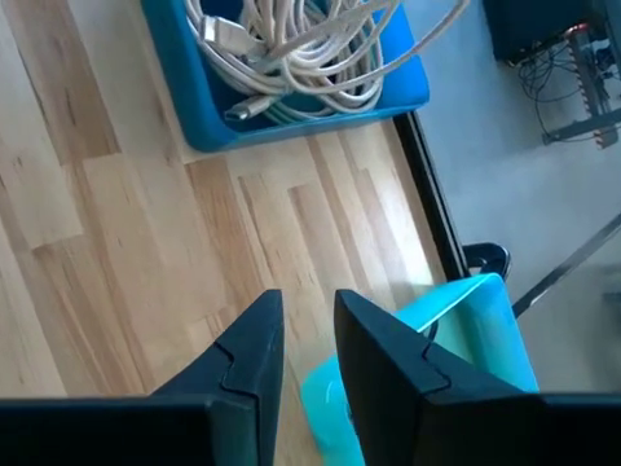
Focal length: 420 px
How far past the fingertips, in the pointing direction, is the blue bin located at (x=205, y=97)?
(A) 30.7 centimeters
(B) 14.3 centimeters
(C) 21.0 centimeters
(C) 21.0 centimeters
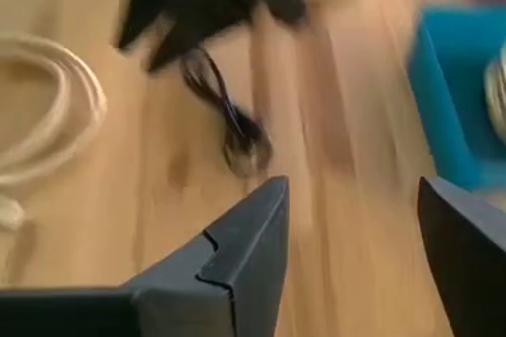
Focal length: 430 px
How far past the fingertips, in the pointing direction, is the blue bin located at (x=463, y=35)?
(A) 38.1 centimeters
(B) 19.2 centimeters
(A) 38.1 centimeters
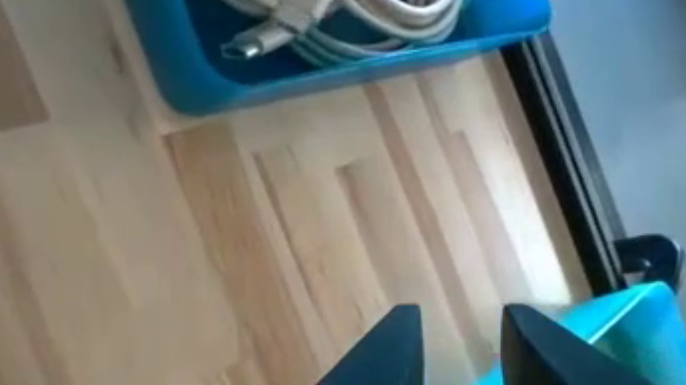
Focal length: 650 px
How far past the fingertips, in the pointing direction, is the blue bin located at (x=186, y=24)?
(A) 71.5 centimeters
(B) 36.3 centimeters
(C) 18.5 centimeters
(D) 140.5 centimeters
(C) 18.5 centimeters
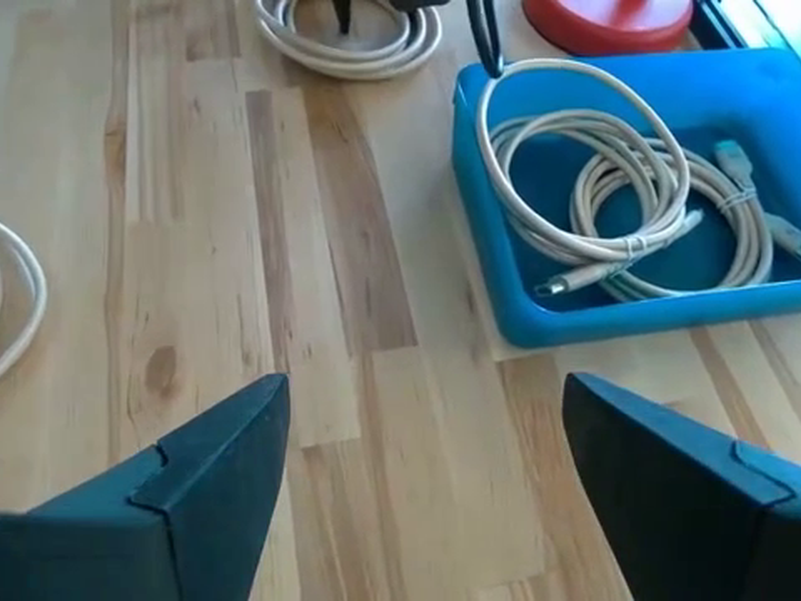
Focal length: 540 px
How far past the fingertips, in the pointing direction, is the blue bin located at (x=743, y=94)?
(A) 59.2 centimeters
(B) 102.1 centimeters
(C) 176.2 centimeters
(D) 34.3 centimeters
(D) 34.3 centimeters
